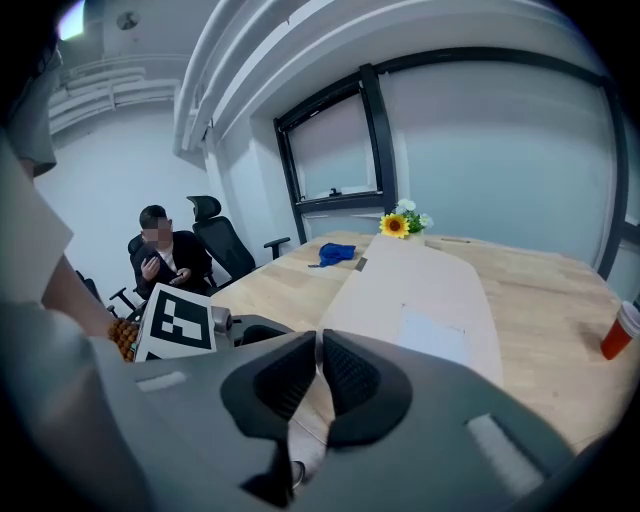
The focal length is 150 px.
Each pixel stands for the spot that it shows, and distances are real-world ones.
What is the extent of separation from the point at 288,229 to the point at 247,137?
935 mm

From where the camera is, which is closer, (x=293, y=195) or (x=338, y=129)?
(x=338, y=129)

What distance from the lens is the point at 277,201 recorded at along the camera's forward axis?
1300 mm

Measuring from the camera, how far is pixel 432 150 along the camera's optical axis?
64.7 centimetres

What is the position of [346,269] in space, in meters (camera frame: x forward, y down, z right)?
(0.491, 0.044, 0.086)

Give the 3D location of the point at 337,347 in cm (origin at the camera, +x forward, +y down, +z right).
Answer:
(8.7, 5.8, 1.1)

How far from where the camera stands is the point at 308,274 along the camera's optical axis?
0.507 m

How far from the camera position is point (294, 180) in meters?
1.316

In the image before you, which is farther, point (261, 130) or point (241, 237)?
point (241, 237)

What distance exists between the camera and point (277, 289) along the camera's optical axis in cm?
45.7

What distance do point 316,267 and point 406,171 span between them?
84.7 cm

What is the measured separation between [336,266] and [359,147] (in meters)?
0.898

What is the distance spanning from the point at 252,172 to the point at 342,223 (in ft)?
3.085

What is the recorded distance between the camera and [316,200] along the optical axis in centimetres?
127.6

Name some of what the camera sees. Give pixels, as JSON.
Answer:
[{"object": "person", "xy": [161, 256]}]

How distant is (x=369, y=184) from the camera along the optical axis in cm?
98.7

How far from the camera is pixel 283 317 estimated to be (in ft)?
1.120

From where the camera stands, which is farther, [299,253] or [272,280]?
[299,253]
